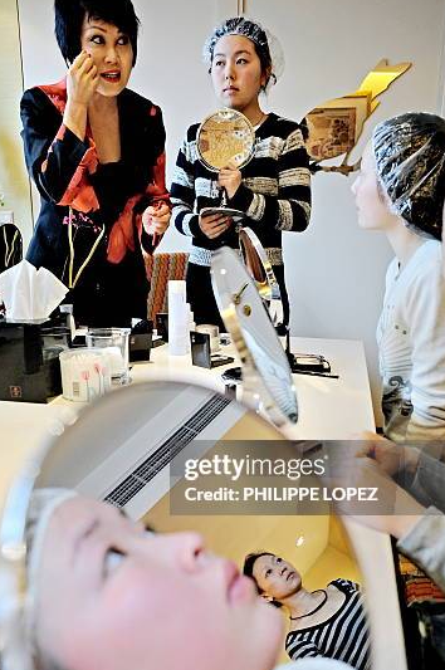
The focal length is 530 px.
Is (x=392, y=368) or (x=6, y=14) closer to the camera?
(x=392, y=368)

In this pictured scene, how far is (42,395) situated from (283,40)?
2156mm

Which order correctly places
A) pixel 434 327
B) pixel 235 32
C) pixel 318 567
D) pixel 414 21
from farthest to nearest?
pixel 414 21 → pixel 235 32 → pixel 434 327 → pixel 318 567

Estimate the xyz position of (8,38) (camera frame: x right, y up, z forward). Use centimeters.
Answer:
(-100, 138, 253)

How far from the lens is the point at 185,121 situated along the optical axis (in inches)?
105

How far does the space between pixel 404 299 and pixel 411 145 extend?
0.98 feet

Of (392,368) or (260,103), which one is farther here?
(260,103)

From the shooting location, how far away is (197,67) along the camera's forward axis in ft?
8.32

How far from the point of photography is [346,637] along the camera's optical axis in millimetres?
389

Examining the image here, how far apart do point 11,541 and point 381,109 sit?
2703mm

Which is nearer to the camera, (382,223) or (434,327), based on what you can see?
(434,327)

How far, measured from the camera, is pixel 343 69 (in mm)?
2520

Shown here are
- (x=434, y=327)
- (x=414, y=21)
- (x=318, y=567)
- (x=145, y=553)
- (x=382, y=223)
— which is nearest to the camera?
(x=145, y=553)

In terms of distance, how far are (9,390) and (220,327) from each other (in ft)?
2.73

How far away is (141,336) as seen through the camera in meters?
1.50

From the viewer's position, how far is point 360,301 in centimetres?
274

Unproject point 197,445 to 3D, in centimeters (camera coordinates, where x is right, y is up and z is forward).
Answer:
(-2, -8, 38)

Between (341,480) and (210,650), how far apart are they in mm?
334

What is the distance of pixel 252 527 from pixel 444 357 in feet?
2.21

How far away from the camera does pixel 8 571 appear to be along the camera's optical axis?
0.28 metres

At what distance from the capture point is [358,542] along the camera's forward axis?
0.43 m

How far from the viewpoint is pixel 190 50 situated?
2.53 metres

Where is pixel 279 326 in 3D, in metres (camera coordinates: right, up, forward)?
(0.14, 0.02, 1.29)
